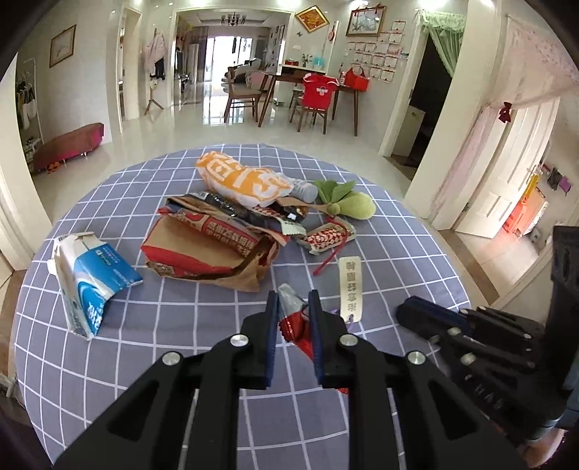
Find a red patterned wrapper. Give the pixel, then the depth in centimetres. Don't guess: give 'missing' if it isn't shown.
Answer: (325, 237), 21.8 centimetres
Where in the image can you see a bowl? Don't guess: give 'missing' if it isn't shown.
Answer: missing
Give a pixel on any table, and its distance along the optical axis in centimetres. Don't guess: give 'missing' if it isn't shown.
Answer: (292, 77), 217.8 centimetres
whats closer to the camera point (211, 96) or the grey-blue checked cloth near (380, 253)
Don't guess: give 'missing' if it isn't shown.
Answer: grey-blue checked cloth near (380, 253)
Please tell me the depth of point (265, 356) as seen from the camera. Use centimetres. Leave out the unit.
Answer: 7.4
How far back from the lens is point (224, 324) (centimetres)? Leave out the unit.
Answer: 15.3
